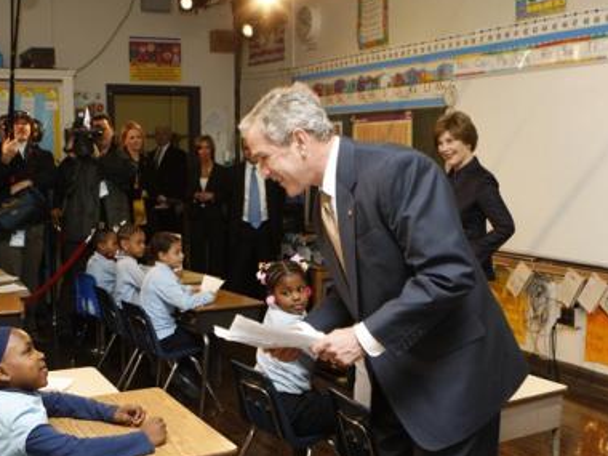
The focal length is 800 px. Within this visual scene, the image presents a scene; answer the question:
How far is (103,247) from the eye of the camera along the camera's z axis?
537 cm

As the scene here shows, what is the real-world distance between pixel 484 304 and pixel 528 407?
809 millimetres

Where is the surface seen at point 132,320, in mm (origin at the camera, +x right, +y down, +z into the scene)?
(-948, 512, 4331)

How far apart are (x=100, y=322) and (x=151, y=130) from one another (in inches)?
148

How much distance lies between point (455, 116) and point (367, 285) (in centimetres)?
234

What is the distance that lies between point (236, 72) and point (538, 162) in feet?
14.9

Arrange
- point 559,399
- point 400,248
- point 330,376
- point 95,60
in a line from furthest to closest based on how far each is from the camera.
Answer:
point 95,60 > point 330,376 > point 559,399 > point 400,248

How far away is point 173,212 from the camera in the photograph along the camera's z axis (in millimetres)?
7169

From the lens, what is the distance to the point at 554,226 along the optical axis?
5191 millimetres

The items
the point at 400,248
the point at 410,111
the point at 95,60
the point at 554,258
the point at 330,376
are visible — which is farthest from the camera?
the point at 95,60

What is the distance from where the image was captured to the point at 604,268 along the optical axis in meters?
4.91

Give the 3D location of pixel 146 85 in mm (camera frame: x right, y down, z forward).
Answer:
(-1715, -1550, 8579)

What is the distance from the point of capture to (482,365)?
1.95m

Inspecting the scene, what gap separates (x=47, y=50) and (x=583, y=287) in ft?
17.3

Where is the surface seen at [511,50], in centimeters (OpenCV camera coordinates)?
(137, -118, 548)

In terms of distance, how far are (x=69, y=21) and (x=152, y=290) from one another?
481cm

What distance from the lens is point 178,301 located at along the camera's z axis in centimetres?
426

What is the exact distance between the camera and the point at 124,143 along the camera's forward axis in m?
6.33

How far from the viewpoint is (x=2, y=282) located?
4.71 meters

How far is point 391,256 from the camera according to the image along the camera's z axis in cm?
194

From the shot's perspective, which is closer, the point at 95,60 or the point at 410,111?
the point at 410,111

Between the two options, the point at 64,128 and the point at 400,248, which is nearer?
the point at 400,248

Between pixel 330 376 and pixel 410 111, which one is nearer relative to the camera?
pixel 330 376
